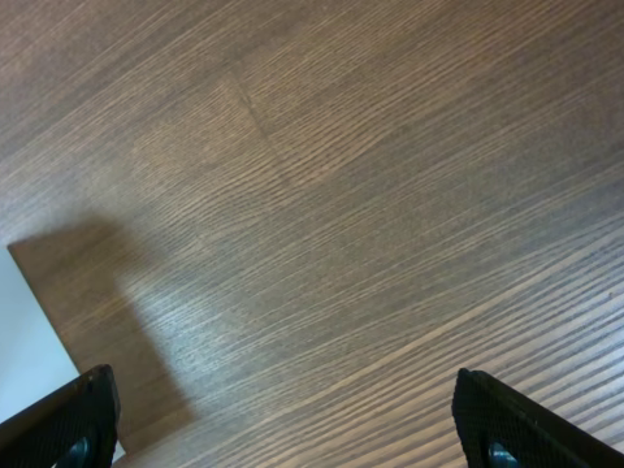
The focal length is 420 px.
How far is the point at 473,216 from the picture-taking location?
26.7cm

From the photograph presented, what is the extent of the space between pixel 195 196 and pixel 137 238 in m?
0.054

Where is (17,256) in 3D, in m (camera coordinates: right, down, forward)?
(-0.230, 0.018, 0.319)

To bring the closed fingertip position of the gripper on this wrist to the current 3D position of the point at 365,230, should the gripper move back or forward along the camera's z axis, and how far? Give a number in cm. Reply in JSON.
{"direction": "forward", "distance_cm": 18.2}

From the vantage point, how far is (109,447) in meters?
0.088

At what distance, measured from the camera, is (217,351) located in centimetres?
29.1

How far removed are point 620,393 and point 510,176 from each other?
0.142 metres

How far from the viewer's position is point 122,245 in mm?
305

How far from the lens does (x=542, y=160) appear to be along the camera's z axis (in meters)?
0.261

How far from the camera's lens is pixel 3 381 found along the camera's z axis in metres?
0.249

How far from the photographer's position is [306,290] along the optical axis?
28.2cm

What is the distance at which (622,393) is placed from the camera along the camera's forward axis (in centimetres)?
25.2

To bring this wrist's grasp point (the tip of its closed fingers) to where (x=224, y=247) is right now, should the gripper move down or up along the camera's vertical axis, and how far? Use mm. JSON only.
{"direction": "up", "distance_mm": 25}

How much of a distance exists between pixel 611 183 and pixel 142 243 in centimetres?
30.7

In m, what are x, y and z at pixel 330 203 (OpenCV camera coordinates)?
(0.012, -0.020, 0.281)

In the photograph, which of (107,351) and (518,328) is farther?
(107,351)

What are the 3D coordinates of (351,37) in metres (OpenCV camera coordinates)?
(0.026, -0.132, 0.282)

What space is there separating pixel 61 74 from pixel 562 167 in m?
0.360

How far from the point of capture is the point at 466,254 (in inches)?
10.51

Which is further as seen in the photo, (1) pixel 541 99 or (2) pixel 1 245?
(2) pixel 1 245

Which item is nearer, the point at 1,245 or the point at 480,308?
the point at 480,308

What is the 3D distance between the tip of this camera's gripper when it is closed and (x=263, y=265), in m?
0.195

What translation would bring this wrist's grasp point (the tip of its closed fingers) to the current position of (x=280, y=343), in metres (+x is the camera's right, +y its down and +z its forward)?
(-0.018, 0.039, 0.189)

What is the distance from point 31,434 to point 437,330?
0.242 m

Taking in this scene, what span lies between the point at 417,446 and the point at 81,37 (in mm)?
379
